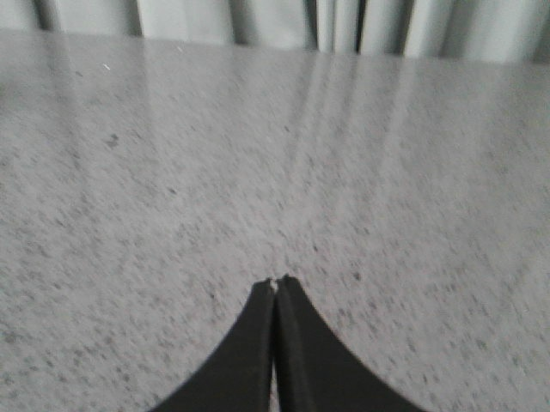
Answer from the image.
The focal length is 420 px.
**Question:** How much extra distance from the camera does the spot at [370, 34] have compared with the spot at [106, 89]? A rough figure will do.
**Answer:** 0.15 m

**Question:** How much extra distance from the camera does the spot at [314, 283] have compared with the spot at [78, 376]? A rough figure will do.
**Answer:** 0.04 m

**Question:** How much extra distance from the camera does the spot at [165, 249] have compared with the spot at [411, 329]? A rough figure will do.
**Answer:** 0.04 m

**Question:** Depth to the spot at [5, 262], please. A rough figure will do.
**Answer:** 0.21 m

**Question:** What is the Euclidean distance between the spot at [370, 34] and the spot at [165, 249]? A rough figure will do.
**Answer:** 0.46 m

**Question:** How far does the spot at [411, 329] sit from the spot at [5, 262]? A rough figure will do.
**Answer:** 0.19 m

